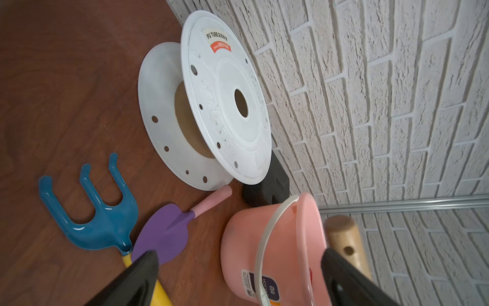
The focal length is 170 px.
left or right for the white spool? left
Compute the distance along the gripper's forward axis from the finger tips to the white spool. around 24.0 cm
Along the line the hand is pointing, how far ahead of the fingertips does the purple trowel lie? around 11.2 cm
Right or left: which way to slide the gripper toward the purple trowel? left
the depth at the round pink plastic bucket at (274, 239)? around 28.2 cm
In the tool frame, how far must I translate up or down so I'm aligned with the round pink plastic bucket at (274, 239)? down: 15.2 cm
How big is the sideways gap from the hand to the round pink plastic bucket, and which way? right: 5.5 cm
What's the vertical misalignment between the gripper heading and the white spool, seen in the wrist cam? up: 8.0 cm
